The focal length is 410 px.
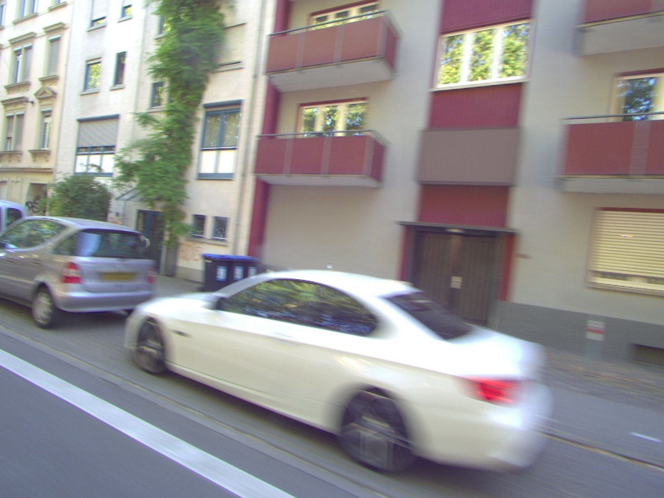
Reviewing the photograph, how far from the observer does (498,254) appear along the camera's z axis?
984cm

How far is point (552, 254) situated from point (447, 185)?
185 inches

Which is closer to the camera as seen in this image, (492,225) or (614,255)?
(614,255)

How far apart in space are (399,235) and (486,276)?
7.63 feet

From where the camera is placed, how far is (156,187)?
12.5m

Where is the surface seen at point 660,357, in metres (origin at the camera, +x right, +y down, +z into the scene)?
(6.39, 2.03, 8.23)

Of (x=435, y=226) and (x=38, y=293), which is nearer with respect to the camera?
(x=38, y=293)

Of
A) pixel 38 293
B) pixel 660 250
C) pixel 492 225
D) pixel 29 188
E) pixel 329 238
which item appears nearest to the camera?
pixel 38 293

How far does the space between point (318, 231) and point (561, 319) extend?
6509 mm

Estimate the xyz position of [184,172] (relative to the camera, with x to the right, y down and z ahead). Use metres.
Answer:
(-5.16, -2.59, 14.16)

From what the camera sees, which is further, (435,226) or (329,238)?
(329,238)

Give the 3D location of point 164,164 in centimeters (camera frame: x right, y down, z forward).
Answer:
(-542, -262, 1309)

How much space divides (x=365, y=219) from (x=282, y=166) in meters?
2.68

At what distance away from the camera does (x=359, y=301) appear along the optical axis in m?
3.49

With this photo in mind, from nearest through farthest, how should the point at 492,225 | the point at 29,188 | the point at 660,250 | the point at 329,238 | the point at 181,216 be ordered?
the point at 660,250 < the point at 492,225 < the point at 329,238 < the point at 181,216 < the point at 29,188

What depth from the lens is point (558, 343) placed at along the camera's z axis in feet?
29.3

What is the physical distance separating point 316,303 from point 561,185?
7.45 m

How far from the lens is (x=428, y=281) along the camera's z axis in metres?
10.6

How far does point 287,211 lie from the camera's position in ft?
41.2

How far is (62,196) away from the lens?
13652 mm

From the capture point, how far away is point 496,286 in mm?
9429

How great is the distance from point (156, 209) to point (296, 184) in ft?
17.3

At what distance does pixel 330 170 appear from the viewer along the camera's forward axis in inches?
417
